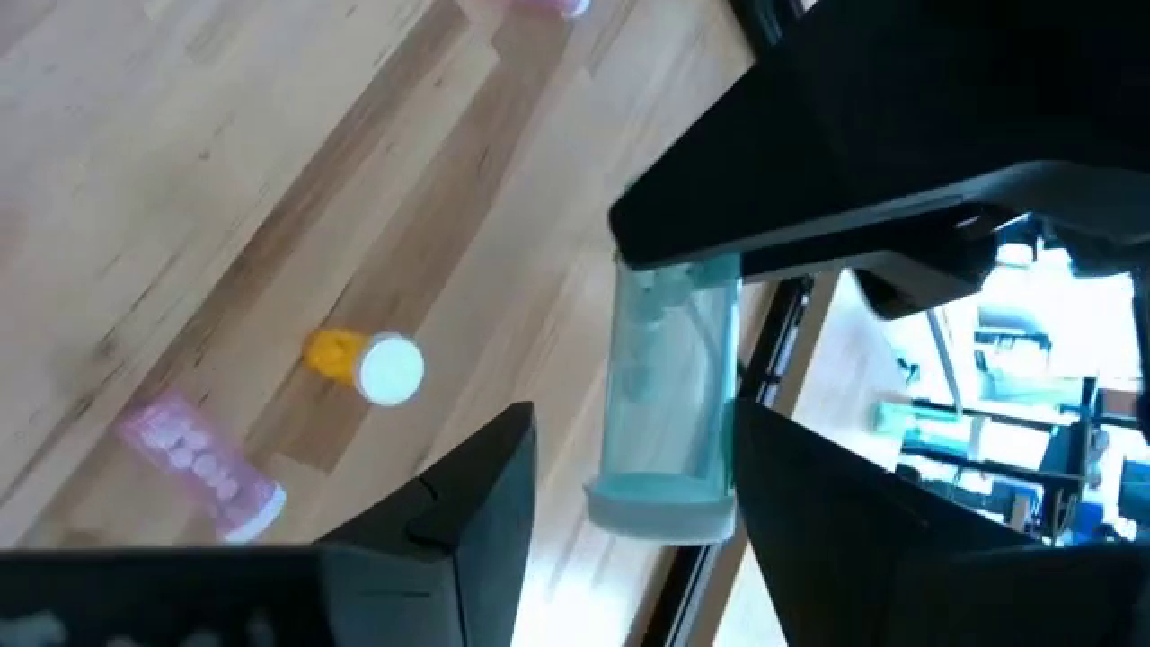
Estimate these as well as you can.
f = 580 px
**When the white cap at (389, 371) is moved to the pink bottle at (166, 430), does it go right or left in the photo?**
left

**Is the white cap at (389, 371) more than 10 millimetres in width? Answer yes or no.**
yes

